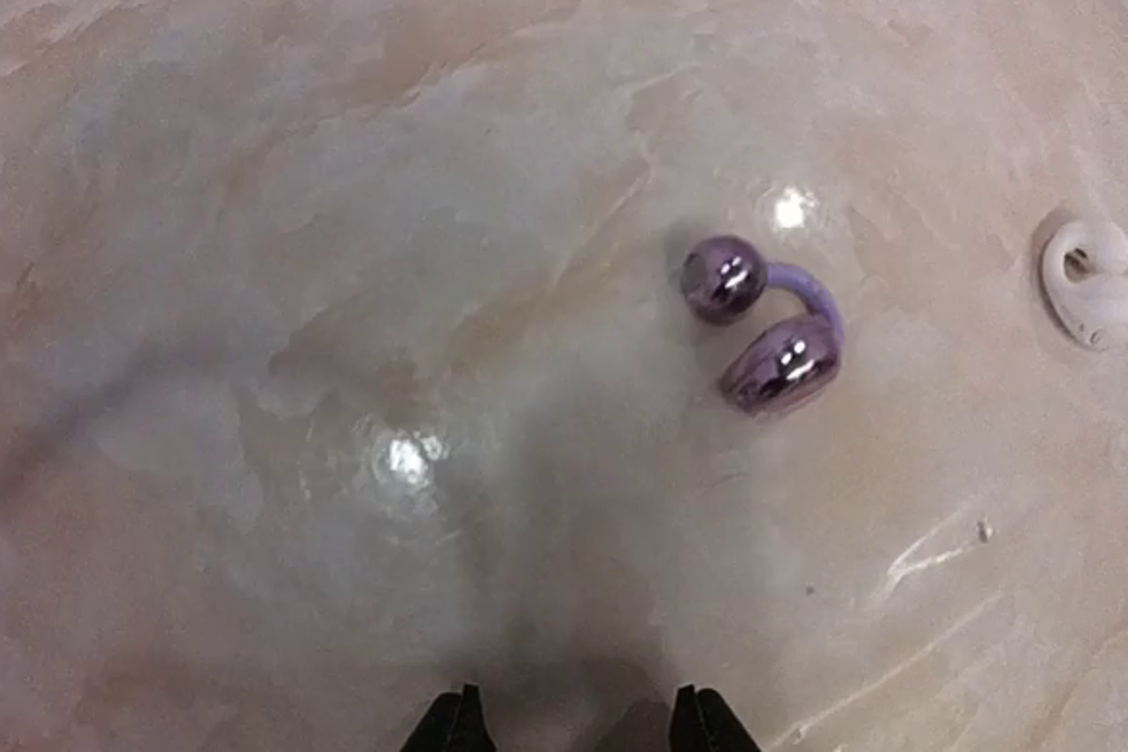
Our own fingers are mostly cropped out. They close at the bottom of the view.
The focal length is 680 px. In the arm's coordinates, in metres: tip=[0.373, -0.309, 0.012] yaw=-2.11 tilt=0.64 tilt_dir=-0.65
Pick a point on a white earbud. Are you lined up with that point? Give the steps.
White earbud: pixel (1100, 305)
Where the gripper would land, going straight down: (575, 711)
Gap right in the picture ≈ 0.103 m
Gap up in the picture ≈ 0.064 m
Picture right, in the arm's axes = (cos(yaw), sin(yaw)) = (cos(-2.11), sin(-2.11)) = (-0.513, -0.858)
Picture up, in the arm's axes = (-sin(yaw), cos(yaw)) = (0.858, -0.513)
Move = gap right · picture right + gap up · picture up = 0.103 · (-0.513, -0.858) + 0.064 · (0.858, -0.513) = (0.002, -0.121) m
Target = tip + move = (0.373, -0.309) + (0.002, -0.121) = (0.375, -0.430) m
Length of the move = √(0.002² + (-0.121)²) = 0.121 m
Lined up (within 0.02 m)? 0.121 ≥ 0.02, so no
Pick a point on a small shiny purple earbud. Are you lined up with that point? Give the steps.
Small shiny purple earbud: pixel (791, 361)
Where the gripper would land, going straight down: (575, 711)
Gap right in the picture ≈ 0.031 m
Gap up in the picture ≈ 0.053 m
Picture right, in the arm's axes = (cos(yaw), sin(yaw)) = (cos(-2.11), sin(-2.11)) = (-0.513, -0.858)
Picture up, in the arm's axes = (-sin(yaw), cos(yaw)) = (0.858, -0.513)
Move = gap right · picture right + gap up · picture up = 0.031 · (-0.513, -0.858) + 0.053 · (0.858, -0.513) = (0.030, -0.054) m
Target = tip + move = (0.373, -0.309) + (0.030, -0.054) = (0.403, -0.363) m
Length of the move = √(0.030² + (-0.054)²) = 0.062 m
Lined up (within 0.02 m)? 0.062 ≥ 0.02, so no
